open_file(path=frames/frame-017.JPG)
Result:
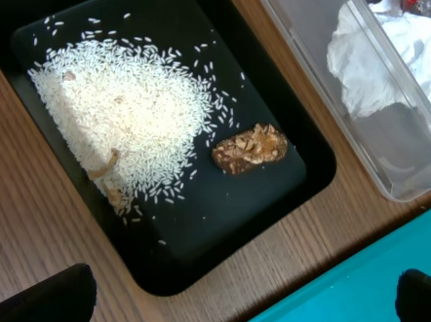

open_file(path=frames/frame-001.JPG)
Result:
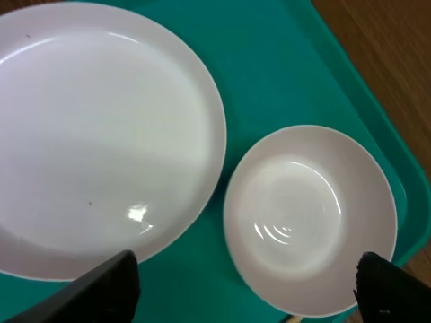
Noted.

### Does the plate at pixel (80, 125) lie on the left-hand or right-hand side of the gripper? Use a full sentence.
With the gripper as reference, the plate at pixel (80, 125) sits to the left.

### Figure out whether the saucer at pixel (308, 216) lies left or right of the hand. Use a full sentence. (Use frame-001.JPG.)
To bring the tool in line with the saucer at pixel (308, 216), nudge it right.

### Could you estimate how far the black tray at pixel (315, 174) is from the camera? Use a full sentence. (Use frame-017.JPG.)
The black tray at pixel (315, 174) sits 291 mm from the camera.

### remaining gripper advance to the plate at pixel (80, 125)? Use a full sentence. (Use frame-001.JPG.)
Moving straight along its axis, the tool tip reaches the level of the plate at pixel (80, 125) after 126 mm.

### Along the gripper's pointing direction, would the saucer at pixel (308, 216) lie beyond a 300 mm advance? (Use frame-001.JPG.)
Nope

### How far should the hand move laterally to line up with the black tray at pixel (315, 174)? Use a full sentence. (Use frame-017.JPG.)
The horizontal offset in the image from the tool tip to the black tray at pixel (315, 174) is 62 mm to the right.

